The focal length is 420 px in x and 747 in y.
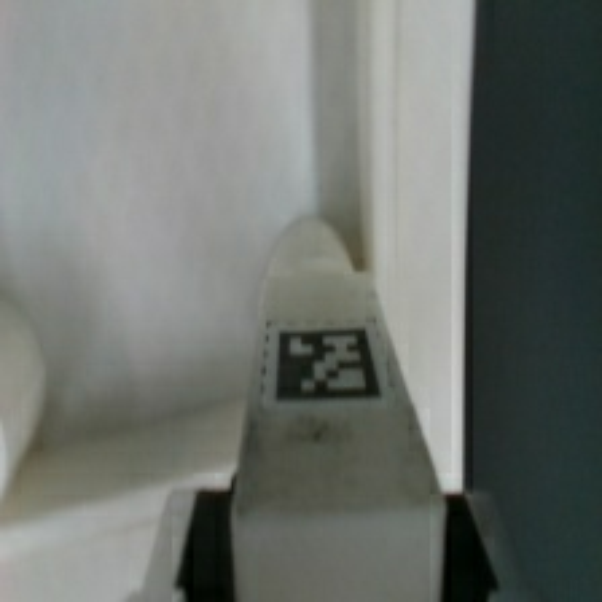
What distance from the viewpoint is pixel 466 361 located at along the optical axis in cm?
16.7

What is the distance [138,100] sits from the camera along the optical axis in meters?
0.141

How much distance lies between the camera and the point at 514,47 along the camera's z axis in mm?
146

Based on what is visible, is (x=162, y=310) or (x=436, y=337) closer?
(x=436, y=337)

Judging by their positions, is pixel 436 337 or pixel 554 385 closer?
pixel 436 337

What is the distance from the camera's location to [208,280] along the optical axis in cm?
15.3

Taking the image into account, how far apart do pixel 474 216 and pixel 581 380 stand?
6.3cm

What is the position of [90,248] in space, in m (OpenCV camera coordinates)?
(-0.075, -0.009, 0.149)

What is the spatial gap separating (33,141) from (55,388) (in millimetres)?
51

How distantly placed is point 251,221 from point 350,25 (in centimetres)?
5.0

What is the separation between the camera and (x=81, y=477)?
0.145m

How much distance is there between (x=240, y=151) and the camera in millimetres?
145

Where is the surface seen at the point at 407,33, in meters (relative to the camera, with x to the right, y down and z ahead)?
(0.028, -0.040, 0.116)

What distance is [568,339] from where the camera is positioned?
0.551 ft

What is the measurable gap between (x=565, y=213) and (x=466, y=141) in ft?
0.202

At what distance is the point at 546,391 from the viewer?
17.2 cm

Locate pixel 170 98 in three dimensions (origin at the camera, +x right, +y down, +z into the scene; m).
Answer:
(-0.045, -0.037, 0.141)

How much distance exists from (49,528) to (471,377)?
15.5cm

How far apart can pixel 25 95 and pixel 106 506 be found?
0.080 metres

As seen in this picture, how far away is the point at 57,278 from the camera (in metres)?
0.150
